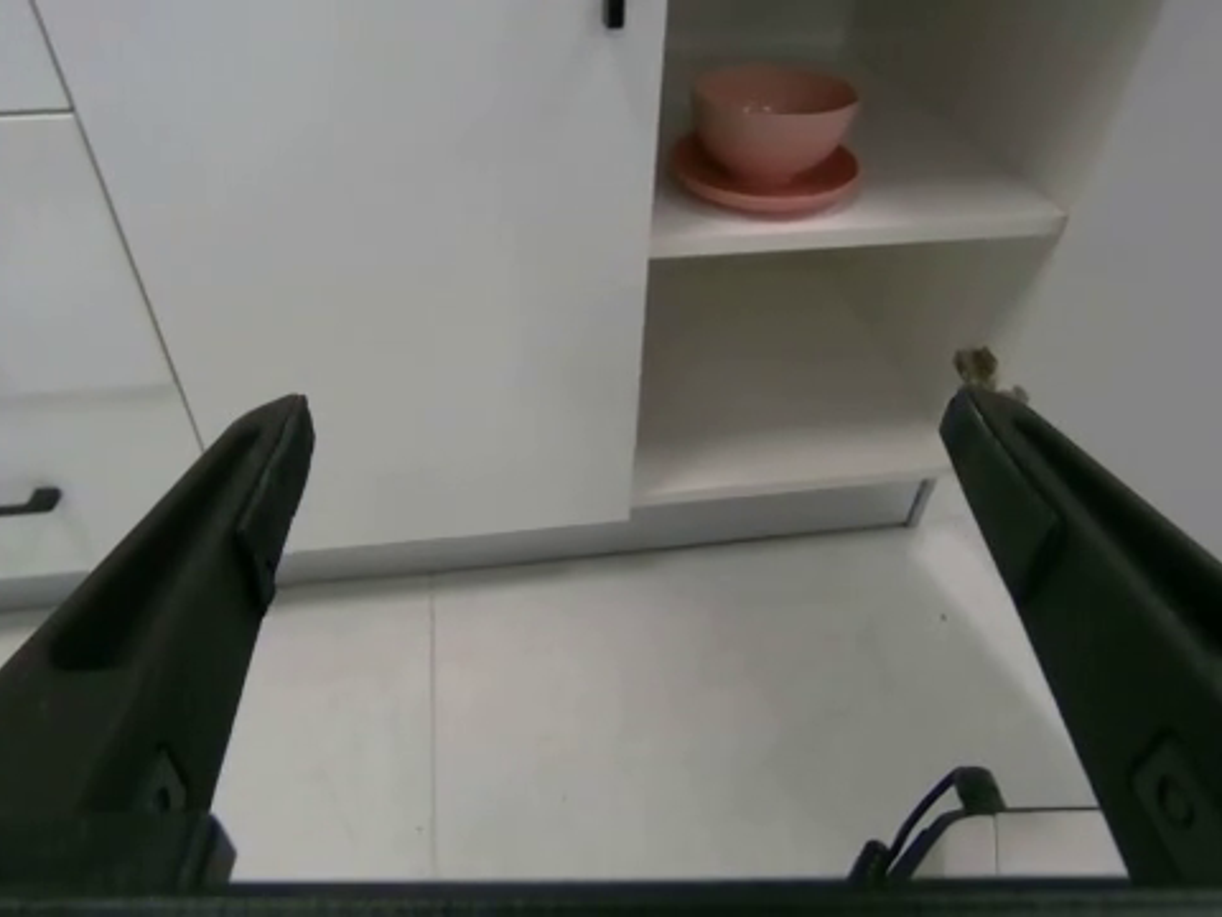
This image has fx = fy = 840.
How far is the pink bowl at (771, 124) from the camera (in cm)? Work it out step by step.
Physical size ~ 12.7 cm
Opposite edges: (696, 124), (849, 124)
Apparent size = 849 - 696 = 153 px
Depth = focal length * physical size / apparent size = 840 * 12.7 / 153 = 69.7 cm
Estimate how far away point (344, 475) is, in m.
0.756
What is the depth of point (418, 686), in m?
0.814
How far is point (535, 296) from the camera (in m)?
0.675
